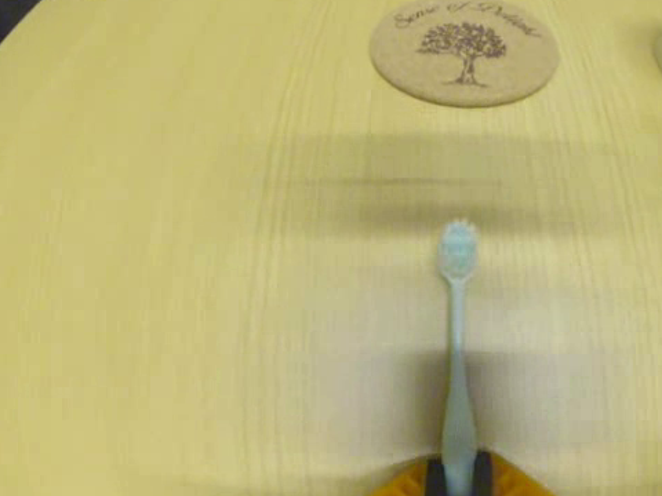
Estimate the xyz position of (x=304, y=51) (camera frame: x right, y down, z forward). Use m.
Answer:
(-0.024, -0.132, 0.241)

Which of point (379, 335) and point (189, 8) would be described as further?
point (189, 8)

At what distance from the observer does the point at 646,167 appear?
175 millimetres

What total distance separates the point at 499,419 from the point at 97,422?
0.20m

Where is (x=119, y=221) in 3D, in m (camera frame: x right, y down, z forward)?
(-0.119, -0.019, 0.224)

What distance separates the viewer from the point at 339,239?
0.632 feet

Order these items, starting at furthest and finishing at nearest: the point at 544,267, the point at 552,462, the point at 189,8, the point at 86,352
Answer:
the point at 189,8 → the point at 86,352 → the point at 544,267 → the point at 552,462

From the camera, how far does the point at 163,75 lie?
263mm

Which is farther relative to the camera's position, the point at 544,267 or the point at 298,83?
the point at 298,83

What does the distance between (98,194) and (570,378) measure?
0.881ft

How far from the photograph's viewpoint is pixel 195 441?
0.18 m

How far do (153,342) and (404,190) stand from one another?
14.2 centimetres

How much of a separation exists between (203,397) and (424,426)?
97 millimetres

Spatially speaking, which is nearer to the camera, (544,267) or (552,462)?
(552,462)

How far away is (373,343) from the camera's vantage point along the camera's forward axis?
174mm

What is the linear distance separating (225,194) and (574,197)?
165 mm

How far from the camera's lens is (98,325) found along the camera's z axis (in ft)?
0.68

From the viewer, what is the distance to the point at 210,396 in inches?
7.13

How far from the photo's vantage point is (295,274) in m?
0.19

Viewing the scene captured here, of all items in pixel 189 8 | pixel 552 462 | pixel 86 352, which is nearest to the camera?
pixel 552 462

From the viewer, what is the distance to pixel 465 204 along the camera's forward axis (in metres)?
0.19

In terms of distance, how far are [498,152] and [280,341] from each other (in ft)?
0.45

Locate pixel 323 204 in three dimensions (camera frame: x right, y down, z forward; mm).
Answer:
(-4, -22, 200)
